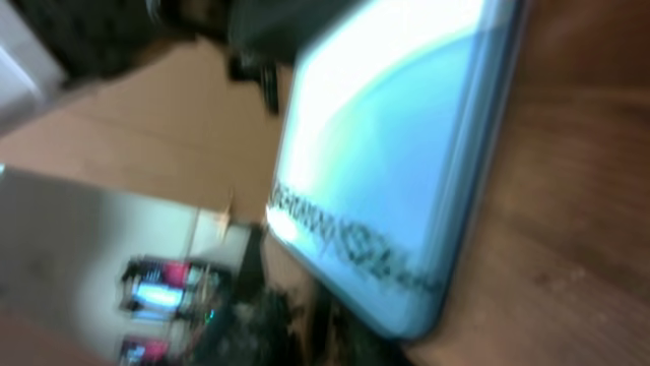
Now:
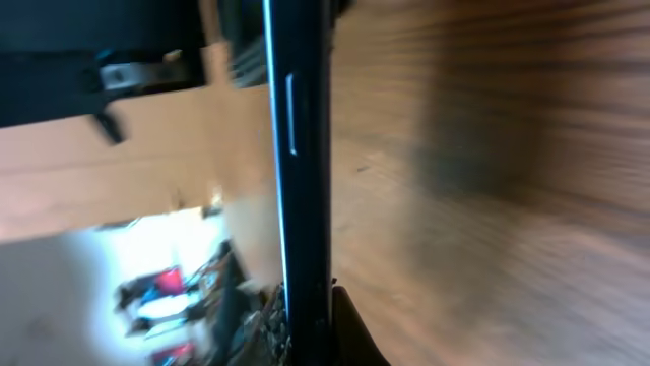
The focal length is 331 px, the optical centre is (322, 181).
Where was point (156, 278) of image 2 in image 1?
[164, 263]
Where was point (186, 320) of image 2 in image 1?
[171, 317]
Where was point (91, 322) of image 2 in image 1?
[88, 279]
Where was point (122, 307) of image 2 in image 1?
[123, 278]
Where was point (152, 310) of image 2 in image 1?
[147, 294]
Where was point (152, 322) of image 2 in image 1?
[141, 305]
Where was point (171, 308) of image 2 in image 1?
[163, 299]
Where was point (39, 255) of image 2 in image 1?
[77, 198]
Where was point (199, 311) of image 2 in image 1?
[185, 314]
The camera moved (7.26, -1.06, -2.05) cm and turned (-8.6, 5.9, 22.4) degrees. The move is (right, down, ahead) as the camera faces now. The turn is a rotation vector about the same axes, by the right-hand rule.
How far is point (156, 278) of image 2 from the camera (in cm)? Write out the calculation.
Same point in image 1: (164, 263)
Lens distortion: small
Without the rotation = (164, 263) rotated by (8.6, -5.9, -22.4) degrees = (163, 276)
Shift in x = 163 − 156 = 7 px, too small to triangulate
Depth ≈ 220.9 cm
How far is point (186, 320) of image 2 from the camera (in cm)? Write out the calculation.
Same point in image 1: (171, 317)
Lens distortion: small
Without the rotation = (171, 317) rotated by (8.6, -5.9, -22.4) degrees = (194, 319)
Shift in x = 194 − 186 = 8 px, too small to triangulate
Depth ≈ 228.7 cm
